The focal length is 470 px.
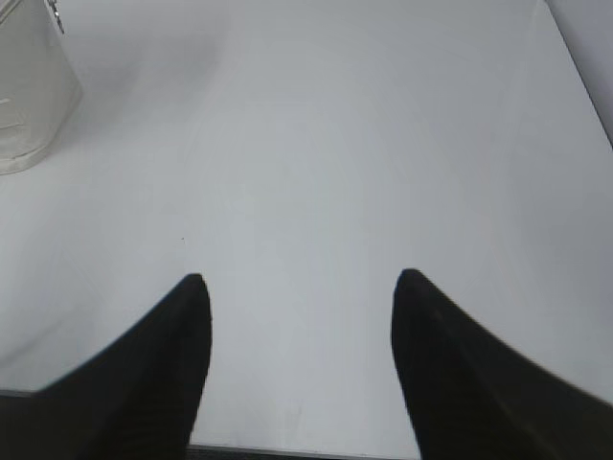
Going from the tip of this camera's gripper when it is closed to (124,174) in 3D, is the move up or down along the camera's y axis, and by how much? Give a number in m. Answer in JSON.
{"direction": "up", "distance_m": 0.058}

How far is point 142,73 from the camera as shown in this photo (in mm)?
494

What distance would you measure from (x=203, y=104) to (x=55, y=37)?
135mm

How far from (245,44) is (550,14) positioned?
0.376 m

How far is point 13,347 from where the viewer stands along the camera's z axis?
31.8 centimetres

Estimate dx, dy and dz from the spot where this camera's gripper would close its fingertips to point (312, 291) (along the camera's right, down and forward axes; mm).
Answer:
(4, 33, 227)

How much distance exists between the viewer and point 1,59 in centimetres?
34.4

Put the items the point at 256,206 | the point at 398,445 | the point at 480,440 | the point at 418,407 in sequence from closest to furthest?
1. the point at 480,440
2. the point at 418,407
3. the point at 398,445
4. the point at 256,206

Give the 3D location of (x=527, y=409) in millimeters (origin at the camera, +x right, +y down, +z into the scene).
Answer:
(30, 27, 64)

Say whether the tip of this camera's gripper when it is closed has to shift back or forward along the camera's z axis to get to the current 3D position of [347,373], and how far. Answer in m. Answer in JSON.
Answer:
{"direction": "forward", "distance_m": 0.192}

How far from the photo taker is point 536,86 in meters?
0.499

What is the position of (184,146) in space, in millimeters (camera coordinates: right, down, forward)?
(-114, -61, 433)

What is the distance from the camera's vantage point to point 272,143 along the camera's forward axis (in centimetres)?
43.9

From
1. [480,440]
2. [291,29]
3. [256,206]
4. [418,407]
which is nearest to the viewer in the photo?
[480,440]

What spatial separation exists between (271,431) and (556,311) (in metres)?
0.219

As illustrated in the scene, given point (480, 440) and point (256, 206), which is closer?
point (480, 440)

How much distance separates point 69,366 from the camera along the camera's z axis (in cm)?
31.1

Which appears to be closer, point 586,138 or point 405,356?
point 405,356

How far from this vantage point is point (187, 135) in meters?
0.442

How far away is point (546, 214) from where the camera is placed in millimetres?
398

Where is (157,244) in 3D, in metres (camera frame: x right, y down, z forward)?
(-0.118, 0.025, 0.369)

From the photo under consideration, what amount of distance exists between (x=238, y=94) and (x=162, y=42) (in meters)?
0.123

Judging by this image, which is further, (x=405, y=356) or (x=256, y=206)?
(x=256, y=206)

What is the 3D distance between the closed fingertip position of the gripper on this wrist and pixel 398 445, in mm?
211

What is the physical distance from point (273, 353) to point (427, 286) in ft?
0.764

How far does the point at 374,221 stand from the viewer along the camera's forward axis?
1.273ft

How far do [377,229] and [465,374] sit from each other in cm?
31.0
